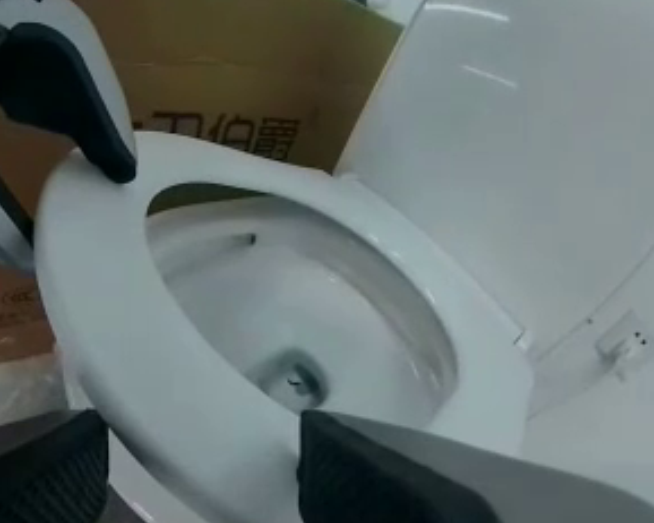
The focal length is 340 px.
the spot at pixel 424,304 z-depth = 41.4 centimeters
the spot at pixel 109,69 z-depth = 13.2 centimeters
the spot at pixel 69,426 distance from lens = 6.1 centimeters
